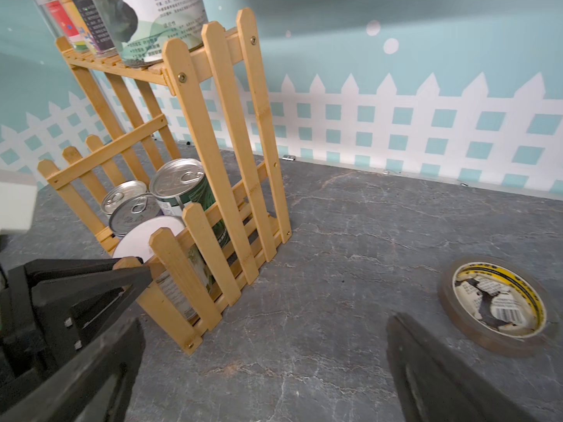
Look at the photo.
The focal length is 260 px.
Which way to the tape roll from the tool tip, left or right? Pretty sure it's right.
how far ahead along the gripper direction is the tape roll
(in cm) 14.4 cm in the pointing direction.
